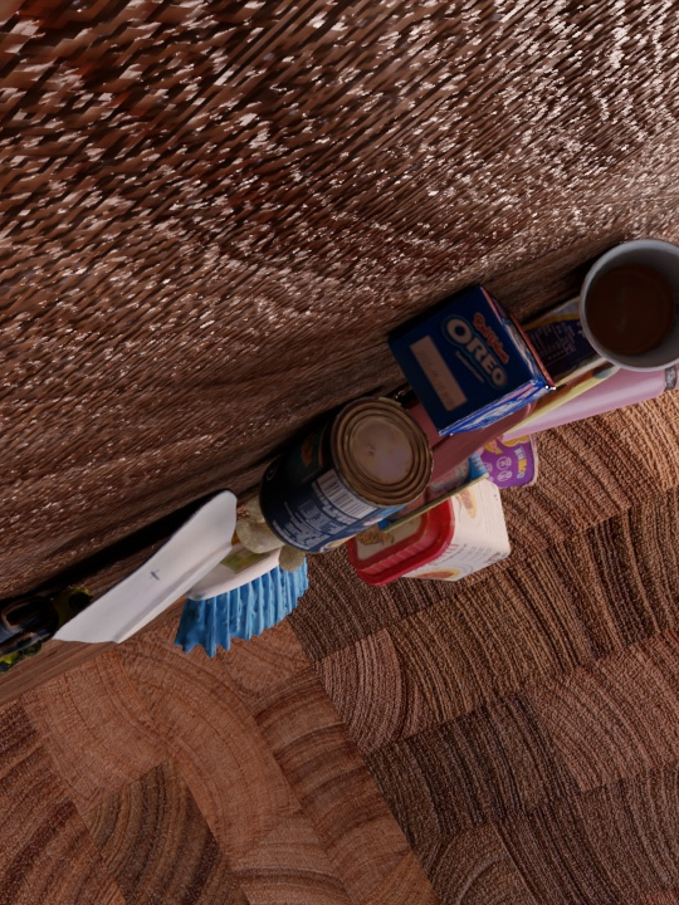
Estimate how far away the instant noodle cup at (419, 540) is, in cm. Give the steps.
Edges: (357, 575), (503, 509)
Real size ~ 14.4 cm
Size in the image = sqrt((503 - 357)**2 + (575 - 509)**2) = 160 px
Focal length ~ 1150 px
Distance = focal length * real size / size in the image = 1150 * 14.4 / 160 = 103.5 cm
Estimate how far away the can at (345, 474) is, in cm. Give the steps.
Edges: (269, 527), (418, 424)
Real size ~ 11.9 cm
Size in the image = sqrt((418 - 269)**2 + (527 - 424)**2) = 181 px
Distance = focal length * real size / size in the image = 1150 * 11.9 / 181 = 75.6 cm
